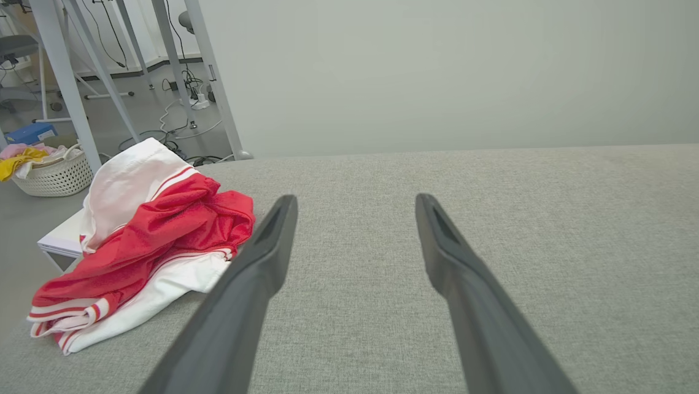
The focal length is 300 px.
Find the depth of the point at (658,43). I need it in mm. 540 millimetres.
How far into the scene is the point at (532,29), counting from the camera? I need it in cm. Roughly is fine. 54 centimetres.
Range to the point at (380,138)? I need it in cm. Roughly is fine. 70 centimetres.
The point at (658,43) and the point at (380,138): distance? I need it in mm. 565 millimetres.
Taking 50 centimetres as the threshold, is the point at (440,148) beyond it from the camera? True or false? True.
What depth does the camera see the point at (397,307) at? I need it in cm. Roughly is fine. 25 centimetres.
